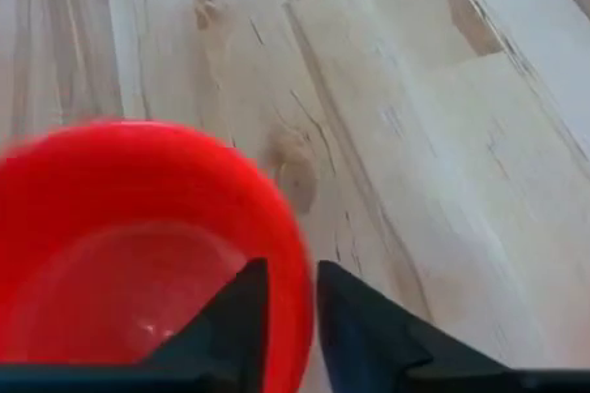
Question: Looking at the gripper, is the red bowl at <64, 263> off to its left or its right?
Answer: Left, judging by the image.

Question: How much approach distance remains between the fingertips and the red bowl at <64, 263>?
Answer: 19 mm along the approach axis.

